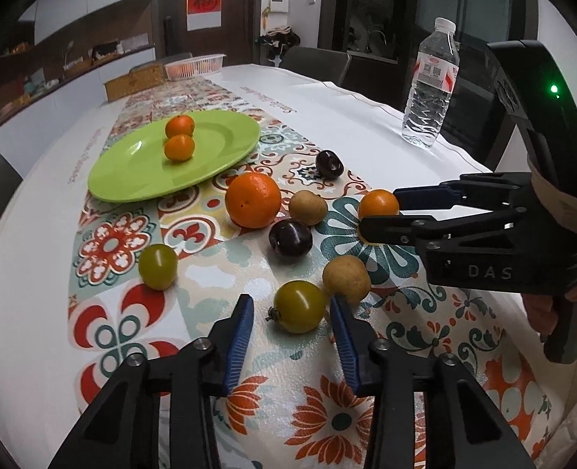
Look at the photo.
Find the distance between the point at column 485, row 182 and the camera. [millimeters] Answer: The camera is 120 mm from the point at column 485, row 182.
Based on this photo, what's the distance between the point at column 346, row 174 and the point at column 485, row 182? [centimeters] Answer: 13.9 cm
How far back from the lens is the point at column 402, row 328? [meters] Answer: Approximately 0.123 m.
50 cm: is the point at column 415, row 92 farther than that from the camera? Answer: no
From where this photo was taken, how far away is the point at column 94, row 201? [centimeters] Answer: That's 19.7 cm.
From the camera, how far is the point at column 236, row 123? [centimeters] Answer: Roughly 27.9 cm.
